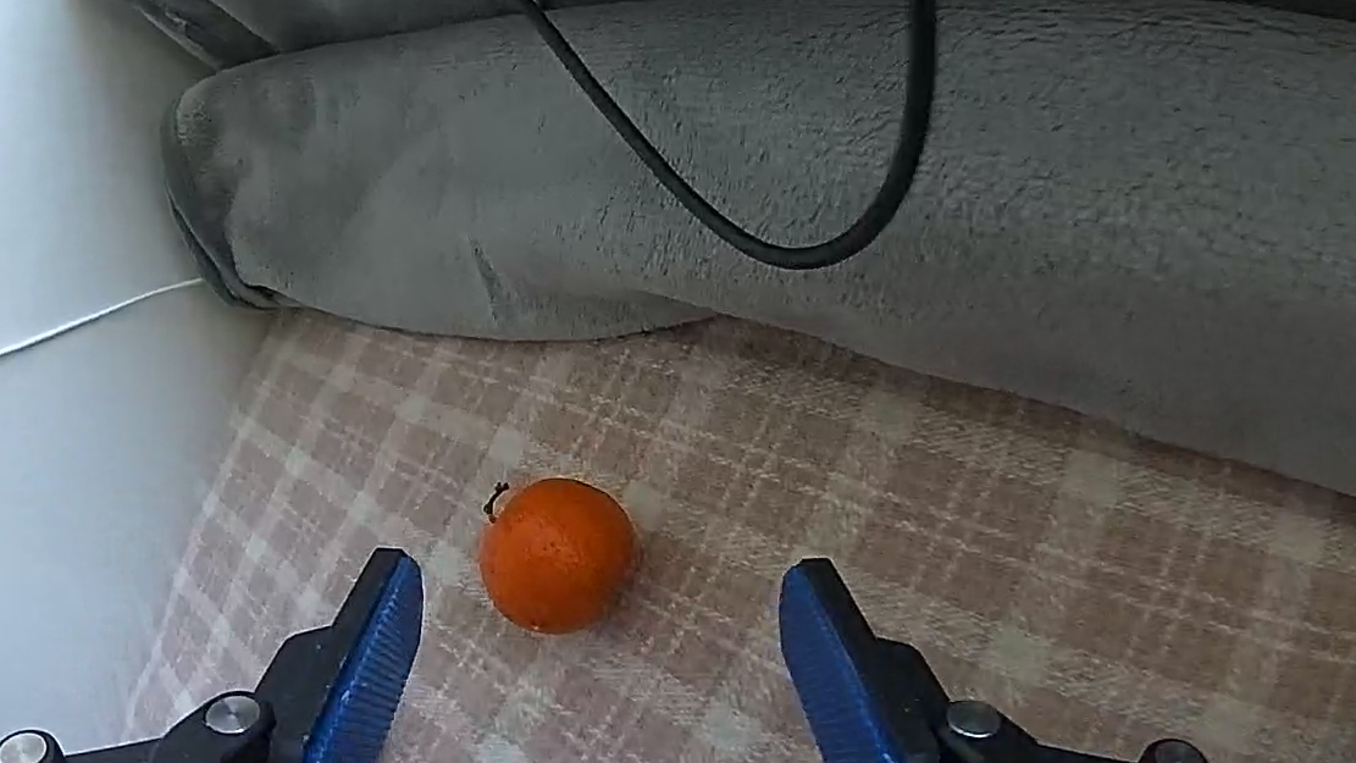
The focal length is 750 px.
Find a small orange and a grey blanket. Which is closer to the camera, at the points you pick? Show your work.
Small orange: pixel (557, 552), depth ≈ 15.9 cm
Grey blanket: pixel (1152, 215), depth ≈ 8.4 cm
Depths: 8.4 < 15.9
Closer: grey blanket
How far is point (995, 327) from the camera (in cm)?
11.9
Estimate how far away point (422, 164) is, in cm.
21.2
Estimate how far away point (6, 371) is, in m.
0.26
